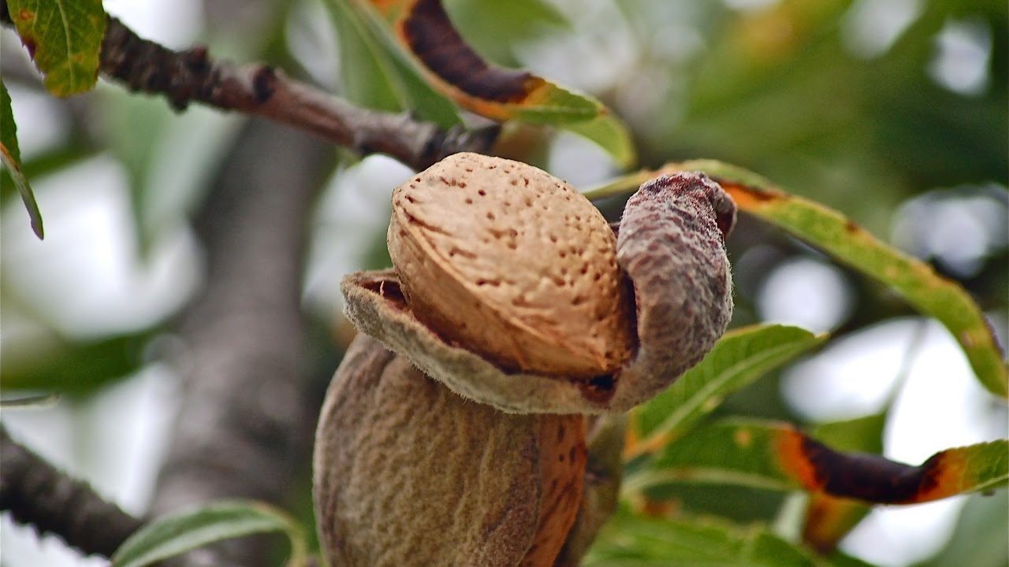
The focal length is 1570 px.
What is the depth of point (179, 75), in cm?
18.6
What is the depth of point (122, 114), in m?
0.28
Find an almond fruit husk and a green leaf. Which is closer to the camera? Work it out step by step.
Almond fruit husk: at (439, 472), depth ≈ 16.3 cm
Green leaf: at (714, 381), depth ≈ 20.3 cm
Depths: 16.3 < 20.3
Answer: almond fruit husk
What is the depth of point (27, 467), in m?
0.19
